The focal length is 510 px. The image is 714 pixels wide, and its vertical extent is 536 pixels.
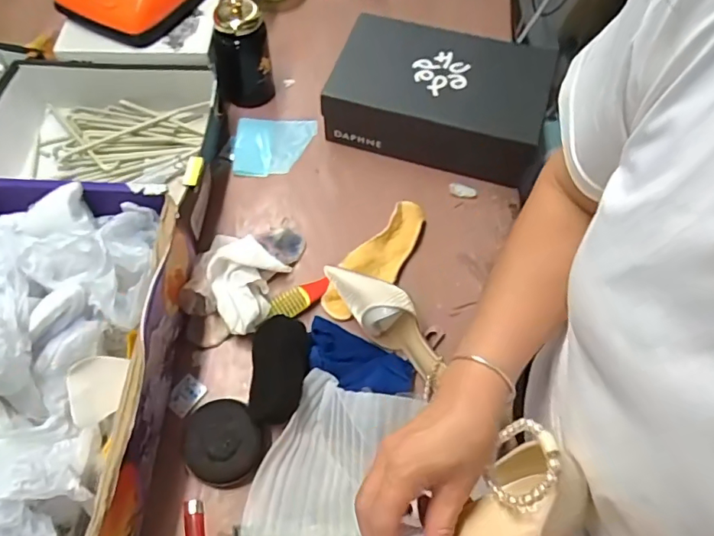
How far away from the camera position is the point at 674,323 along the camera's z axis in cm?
24.9

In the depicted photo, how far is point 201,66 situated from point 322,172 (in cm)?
22.8

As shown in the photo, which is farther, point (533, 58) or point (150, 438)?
point (533, 58)

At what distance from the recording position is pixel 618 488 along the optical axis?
30.4 cm

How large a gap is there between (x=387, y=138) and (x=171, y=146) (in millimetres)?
318

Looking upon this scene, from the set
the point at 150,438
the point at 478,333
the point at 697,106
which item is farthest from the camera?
the point at 150,438

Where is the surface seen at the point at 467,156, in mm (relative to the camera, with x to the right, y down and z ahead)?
(152, -154, 729)

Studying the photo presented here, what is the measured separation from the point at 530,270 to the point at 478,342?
0.072 meters

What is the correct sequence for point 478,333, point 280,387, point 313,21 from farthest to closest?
point 313,21 → point 280,387 → point 478,333

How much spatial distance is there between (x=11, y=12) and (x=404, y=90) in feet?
2.825

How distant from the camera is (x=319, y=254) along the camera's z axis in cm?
71.9

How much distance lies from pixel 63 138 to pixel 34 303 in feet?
1.173

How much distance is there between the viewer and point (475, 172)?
0.746 m

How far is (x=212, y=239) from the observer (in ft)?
2.351

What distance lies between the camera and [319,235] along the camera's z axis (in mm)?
724

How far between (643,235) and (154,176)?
653mm

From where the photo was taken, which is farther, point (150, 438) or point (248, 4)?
point (248, 4)

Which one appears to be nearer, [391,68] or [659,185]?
[659,185]

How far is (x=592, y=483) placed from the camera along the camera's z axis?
32.4 cm

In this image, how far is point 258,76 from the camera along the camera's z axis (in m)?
0.786

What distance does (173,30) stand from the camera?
2.404 ft

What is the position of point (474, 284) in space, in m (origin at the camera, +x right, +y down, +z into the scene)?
(0.152, 0.023, 0.679)

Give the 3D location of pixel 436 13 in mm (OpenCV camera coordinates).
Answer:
(147, -472, 985)
